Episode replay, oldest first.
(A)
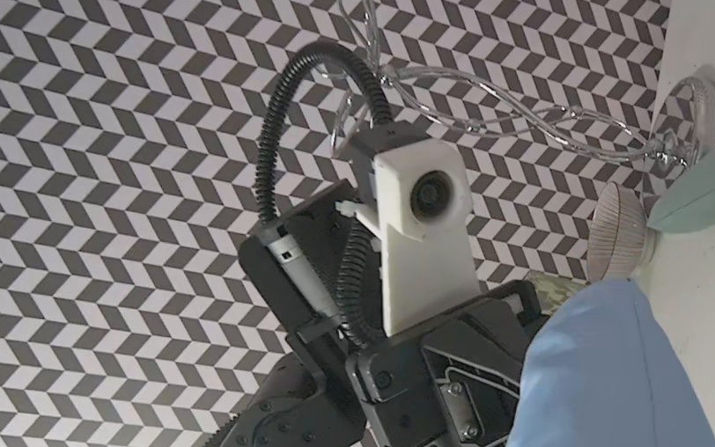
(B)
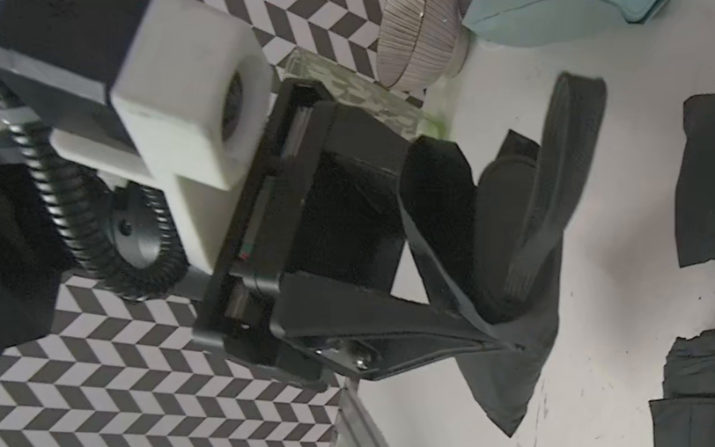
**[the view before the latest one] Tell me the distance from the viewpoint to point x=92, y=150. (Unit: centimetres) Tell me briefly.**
About 77.7 centimeters.

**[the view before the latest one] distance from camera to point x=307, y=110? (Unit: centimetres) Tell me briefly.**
Its depth is about 77.4 centimeters.

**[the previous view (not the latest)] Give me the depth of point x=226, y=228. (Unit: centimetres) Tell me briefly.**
Depth: 76.7 centimeters.

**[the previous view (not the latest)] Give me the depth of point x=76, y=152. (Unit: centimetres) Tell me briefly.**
About 77.8 centimeters from the camera.

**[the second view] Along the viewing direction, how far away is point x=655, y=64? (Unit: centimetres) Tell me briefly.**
The camera is 35.0 centimeters from point x=655, y=64.

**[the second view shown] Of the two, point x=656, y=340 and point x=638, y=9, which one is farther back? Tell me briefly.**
That would be point x=638, y=9.

